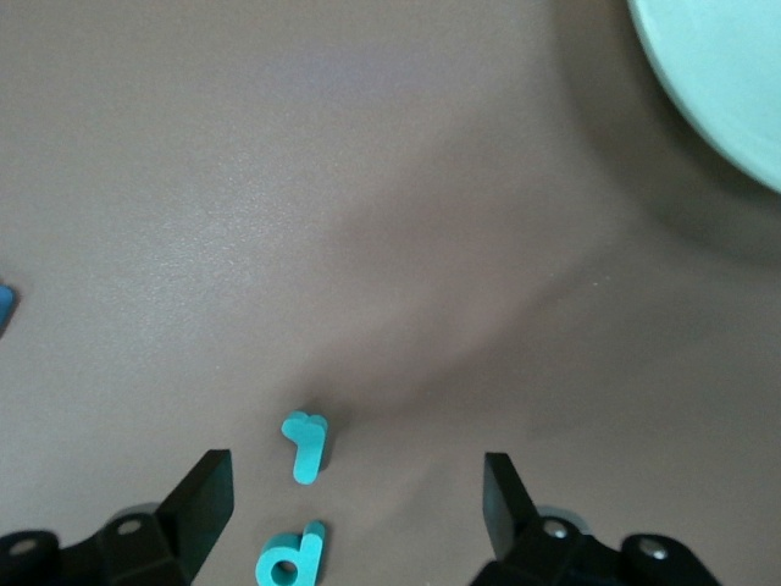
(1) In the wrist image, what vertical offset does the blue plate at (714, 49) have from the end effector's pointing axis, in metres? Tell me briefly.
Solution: Should be 0.140 m up.
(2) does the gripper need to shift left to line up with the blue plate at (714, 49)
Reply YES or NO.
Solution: NO
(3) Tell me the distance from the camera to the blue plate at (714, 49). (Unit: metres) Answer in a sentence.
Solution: It's about 0.152 m away.
